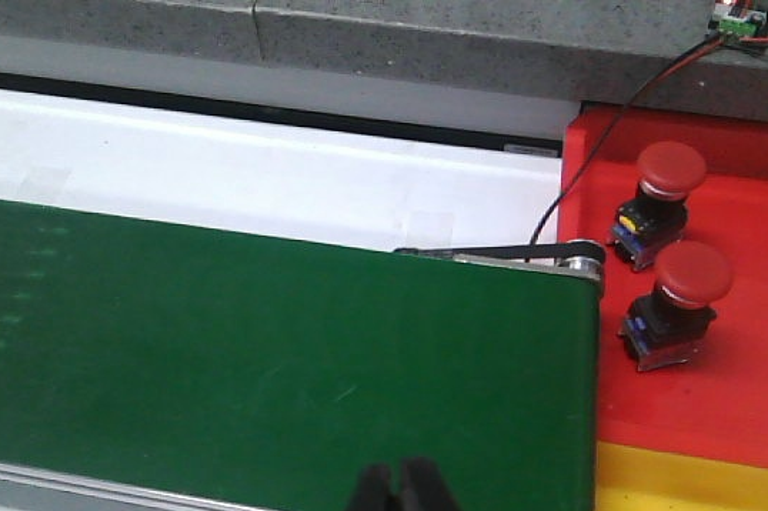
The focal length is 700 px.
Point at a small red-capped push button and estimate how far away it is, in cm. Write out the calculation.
Location: (673, 167)
Opposite edges: (638, 170), (705, 170)
Span in the image = 705 - 638 = 67 px
Physical span ≈ 3.6 cm
Distance from the camera = focal length * physical span / span in the image = 700 * 3.6 / 67 = 37.6 cm
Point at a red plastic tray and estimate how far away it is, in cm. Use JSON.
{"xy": [764, 396], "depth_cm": 39.9}
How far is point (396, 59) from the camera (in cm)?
46.1
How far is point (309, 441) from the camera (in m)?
0.317
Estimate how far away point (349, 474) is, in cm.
30.8
